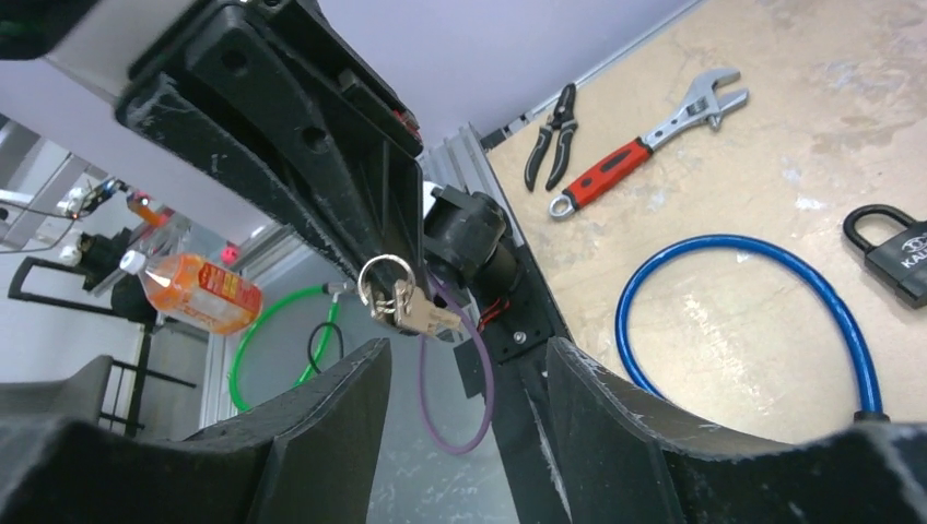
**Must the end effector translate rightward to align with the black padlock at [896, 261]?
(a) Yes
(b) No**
a

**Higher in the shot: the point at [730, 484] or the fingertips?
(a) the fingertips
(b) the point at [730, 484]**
a

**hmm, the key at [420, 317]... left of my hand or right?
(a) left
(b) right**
a

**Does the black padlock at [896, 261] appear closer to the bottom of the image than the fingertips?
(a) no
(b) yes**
a

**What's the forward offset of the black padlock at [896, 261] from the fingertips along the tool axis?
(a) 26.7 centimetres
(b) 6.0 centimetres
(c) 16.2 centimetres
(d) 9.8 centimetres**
c

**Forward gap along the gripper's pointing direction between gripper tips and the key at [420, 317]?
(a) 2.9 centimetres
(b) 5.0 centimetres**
a

